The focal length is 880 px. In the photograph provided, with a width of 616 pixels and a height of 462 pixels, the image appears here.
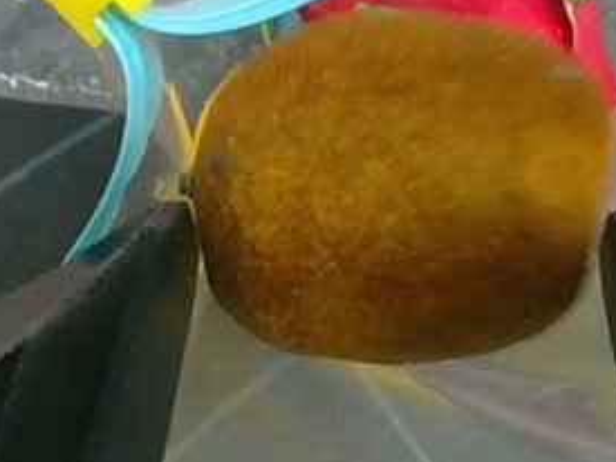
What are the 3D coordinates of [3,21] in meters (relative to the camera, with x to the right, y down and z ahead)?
(-0.106, -0.074, 0.316)

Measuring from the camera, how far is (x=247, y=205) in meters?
0.138

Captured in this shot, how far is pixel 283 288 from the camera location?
0.454ft

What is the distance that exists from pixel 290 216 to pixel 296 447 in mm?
206

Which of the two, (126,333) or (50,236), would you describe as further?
(50,236)

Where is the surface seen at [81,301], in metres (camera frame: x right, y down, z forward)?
(-0.025, 0.008, 0.106)

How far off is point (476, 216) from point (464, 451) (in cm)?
22.8

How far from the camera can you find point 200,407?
1.048 feet

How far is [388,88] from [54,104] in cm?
21.1

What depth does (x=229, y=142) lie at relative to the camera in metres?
0.141

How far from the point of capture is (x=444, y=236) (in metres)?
0.132

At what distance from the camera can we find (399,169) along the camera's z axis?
13.1 cm

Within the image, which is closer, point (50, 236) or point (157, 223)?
point (157, 223)

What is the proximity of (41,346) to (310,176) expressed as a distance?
5.2 centimetres

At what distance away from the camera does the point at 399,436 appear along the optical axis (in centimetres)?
33.5

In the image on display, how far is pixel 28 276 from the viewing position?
31.1cm

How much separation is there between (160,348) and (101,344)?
0.025 meters

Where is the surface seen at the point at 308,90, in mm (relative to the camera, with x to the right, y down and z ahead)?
(0, -22, 137)

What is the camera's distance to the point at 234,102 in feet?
0.471
